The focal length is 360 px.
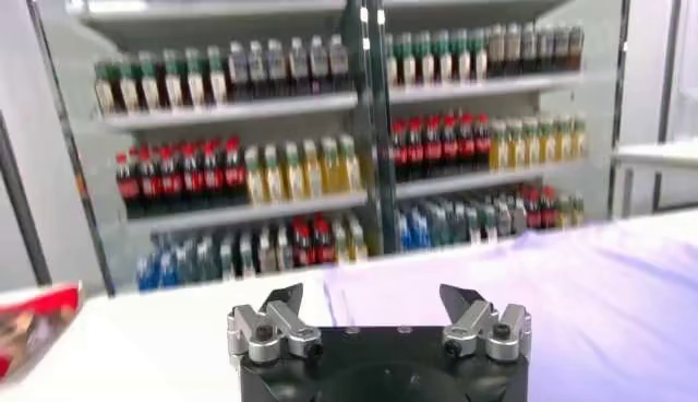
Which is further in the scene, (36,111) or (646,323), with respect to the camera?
(36,111)

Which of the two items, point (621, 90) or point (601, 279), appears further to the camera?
point (621, 90)

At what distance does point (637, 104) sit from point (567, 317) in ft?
8.33

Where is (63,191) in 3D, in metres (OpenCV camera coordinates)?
(-1.465, -0.076, 1.828)

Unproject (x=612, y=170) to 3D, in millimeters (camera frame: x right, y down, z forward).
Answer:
(1081, -146, 1464)

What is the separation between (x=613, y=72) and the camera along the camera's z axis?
1384mm

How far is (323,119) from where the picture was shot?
134.3cm

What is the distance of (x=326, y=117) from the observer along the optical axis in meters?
1.34

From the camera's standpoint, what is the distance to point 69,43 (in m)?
1.09

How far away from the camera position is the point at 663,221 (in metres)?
0.52

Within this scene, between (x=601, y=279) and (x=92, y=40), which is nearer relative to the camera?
(x=601, y=279)

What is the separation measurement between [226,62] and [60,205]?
4.475 ft

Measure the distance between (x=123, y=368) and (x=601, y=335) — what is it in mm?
445

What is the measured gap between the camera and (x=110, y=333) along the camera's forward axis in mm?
396

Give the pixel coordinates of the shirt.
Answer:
[567,296]

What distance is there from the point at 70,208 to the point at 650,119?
11.264ft

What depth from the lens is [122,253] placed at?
1.28 metres

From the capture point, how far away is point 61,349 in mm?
377
